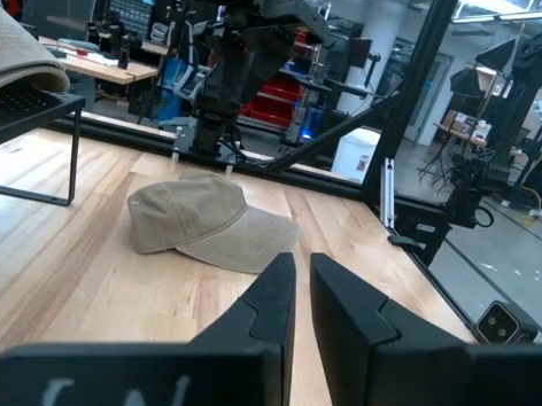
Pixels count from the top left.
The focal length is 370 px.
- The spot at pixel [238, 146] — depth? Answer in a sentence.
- The spot at pixel [238, 146] has a depth from the camera of 81.1 cm.
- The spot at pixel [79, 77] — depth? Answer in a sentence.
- The spot at pixel [79, 77] has a depth from the camera of 198.8 cm.
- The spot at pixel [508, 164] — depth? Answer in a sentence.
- The spot at pixel [508, 164] has a depth from the camera of 85.1 cm.
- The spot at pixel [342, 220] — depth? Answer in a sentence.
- The spot at pixel [342, 220] has a depth from the camera of 68.5 cm.
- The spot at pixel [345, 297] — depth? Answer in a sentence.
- The spot at pixel [345, 297] has a depth from the camera of 7.5 cm.
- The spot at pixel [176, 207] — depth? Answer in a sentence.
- The spot at pixel [176, 207] has a depth from the camera of 41.9 cm.
